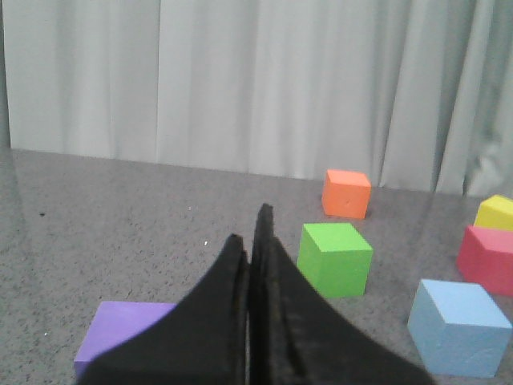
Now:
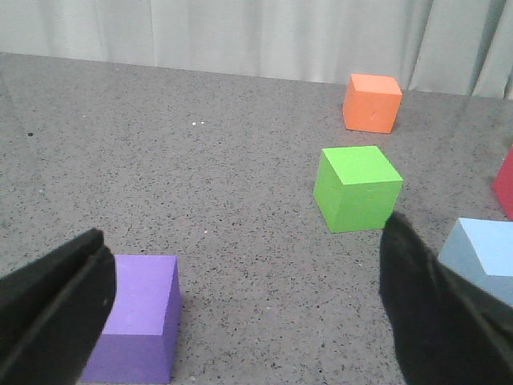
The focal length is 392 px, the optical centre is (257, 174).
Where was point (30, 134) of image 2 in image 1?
[42, 214]
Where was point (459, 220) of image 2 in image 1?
[422, 282]
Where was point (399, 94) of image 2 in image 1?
[368, 186]
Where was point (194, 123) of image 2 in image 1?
[189, 208]
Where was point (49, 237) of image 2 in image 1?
[56, 298]
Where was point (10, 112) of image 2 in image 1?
[24, 196]
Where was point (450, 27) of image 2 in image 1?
[408, 134]
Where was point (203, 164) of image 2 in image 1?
[197, 241]
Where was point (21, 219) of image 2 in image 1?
[31, 283]
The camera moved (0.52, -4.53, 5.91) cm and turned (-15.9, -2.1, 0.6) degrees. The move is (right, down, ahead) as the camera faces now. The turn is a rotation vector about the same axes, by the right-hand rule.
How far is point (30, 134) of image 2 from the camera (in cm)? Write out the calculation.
In image 1: (42, 214)
Lens distortion: small
With the camera's turn undone = (42, 214) rotated by (15.9, 2.1, -0.6) degrees = (58, 107)
Parallax in x = 58 - 30 = 28 px
Pixels from centre = 58 - 257 = -199 px
Depth = (focal length * move right - pixels from centre * move ahead) / parallax = (392 * 0.52 - (-199) * 5.91) / 28 = (203.84 - (-1176.09)) / 28 = 1379.93 / 28 = 49.3 cm
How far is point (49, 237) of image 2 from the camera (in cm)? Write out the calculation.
In image 1: (56, 298)
Lens distortion: small
With the camera's turn undone = (56, 298) rotated by (15.9, 2.1, -0.6) degrees = (83, 186)
Parallax in y = 186 - 237 = -51 px
Pixels from centre = 186 - 174 = 12 px
Depth = (focal length * move down - pixels from centre * move ahead) / parallax = (392 * (-4.53) - 12 * 5.91) / (-51) = (-1775.76 - 70.92) / (-51) = -1846.68 / (-51) = 36.2 cm
